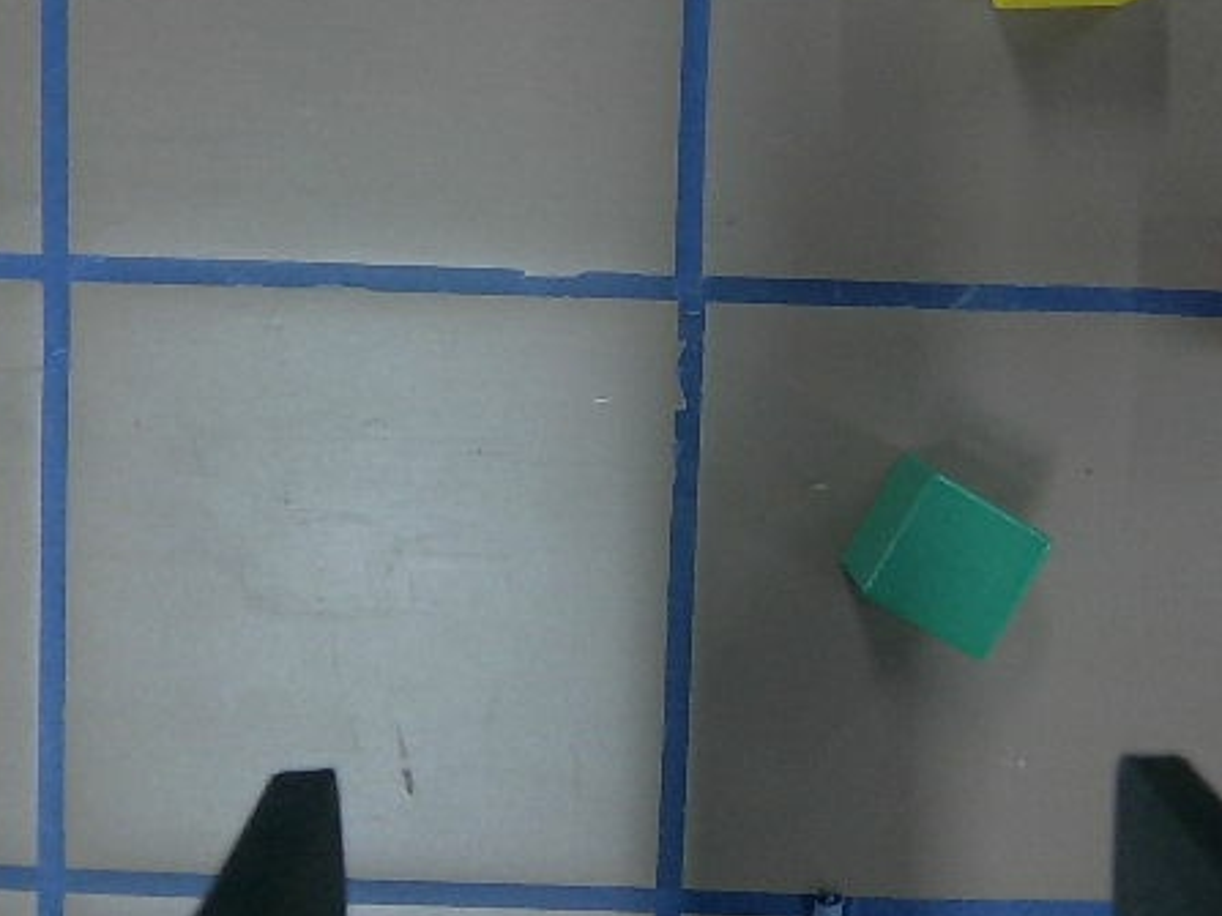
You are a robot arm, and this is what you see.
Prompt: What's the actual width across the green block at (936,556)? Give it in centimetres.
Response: 5.9

